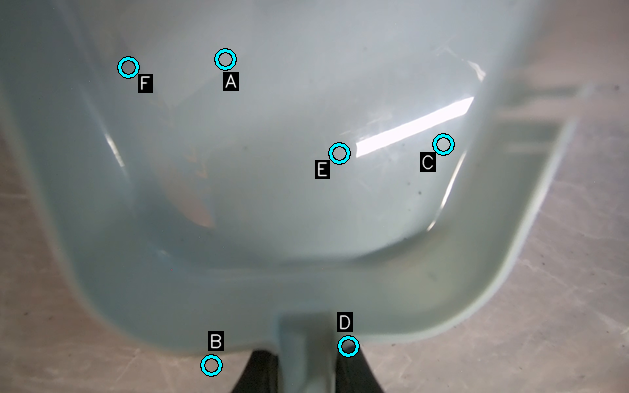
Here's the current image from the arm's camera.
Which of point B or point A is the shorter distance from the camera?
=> point A
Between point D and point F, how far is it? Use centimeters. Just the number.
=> 10.3
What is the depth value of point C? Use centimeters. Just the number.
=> 7.7
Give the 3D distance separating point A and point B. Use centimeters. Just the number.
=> 11.9
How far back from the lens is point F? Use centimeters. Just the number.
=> 6.3
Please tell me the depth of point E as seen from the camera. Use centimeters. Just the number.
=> 7.5
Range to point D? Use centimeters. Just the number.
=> 7.2
